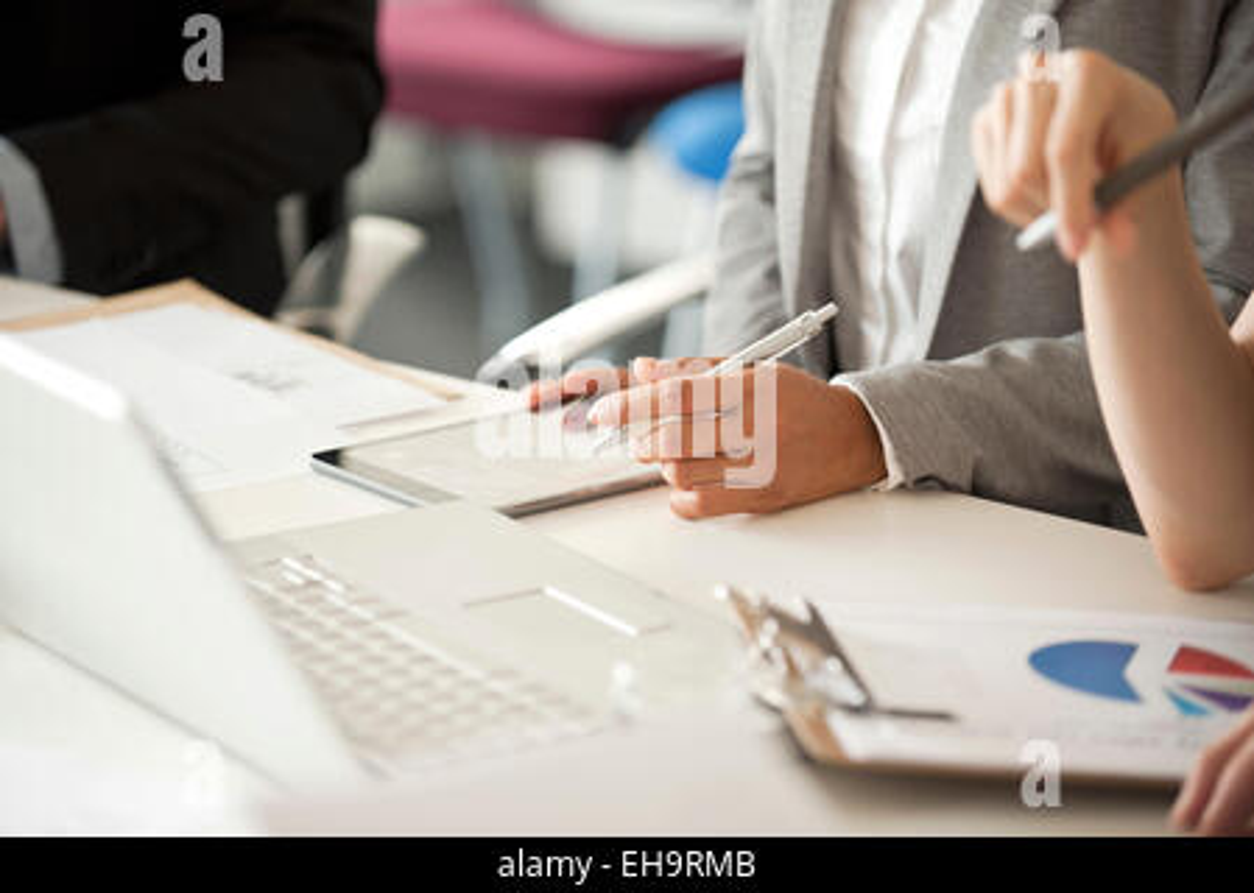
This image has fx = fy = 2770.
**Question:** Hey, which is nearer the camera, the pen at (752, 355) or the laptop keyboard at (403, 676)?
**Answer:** the laptop keyboard

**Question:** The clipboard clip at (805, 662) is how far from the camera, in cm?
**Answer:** ~106 cm

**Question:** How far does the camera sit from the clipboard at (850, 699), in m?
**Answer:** ~1.03 m

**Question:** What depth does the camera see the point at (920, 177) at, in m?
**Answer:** ~1.55 m

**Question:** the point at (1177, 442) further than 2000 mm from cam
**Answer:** no

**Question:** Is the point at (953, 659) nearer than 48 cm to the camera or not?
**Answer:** no

